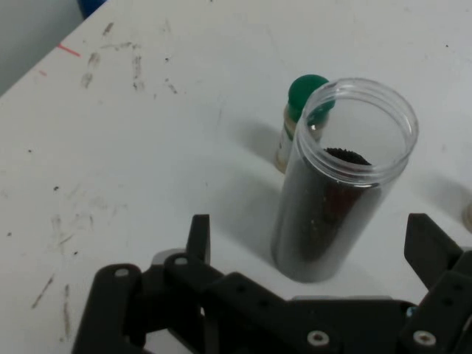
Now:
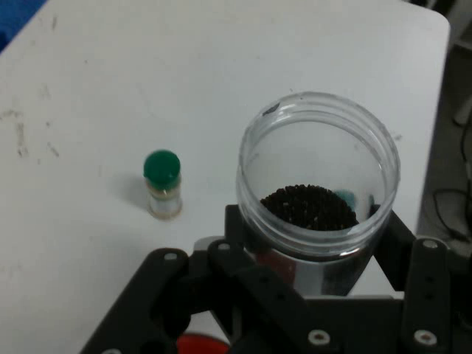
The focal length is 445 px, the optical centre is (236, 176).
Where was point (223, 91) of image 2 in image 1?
[366, 41]
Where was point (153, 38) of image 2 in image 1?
out of view
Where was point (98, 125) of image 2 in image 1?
[221, 65]
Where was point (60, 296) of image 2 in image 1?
[168, 244]
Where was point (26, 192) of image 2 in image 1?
[138, 127]
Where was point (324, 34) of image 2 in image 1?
out of view
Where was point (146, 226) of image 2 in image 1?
[270, 178]
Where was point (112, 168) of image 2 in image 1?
[234, 112]
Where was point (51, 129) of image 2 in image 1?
[171, 65]
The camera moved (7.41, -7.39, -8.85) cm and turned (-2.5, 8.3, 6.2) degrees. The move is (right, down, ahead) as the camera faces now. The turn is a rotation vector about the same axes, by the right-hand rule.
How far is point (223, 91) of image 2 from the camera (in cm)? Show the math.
In image 1: (366, 41)
Lens distortion: small
Corrected for the turn = (366, 41) rotated by (2.5, -8.3, -6.2) degrees = (284, 14)
Parallax in y = 14 - 91 = -77 px
Pixels from centre = 14 - 176 = -162 px
Depth = (focal length · move down - pixels from centre · move ahead) / parallax = (445 · (-7.39) - (-162) · (-8.85)) / (-77) = (-3288.55 - 1433.7) / (-77) = -4722.25 / (-77) = 61.3 cm
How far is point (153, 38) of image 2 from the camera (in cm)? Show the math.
In image 1: out of view, so can't triangulate
Depth ≈ 65.8 cm
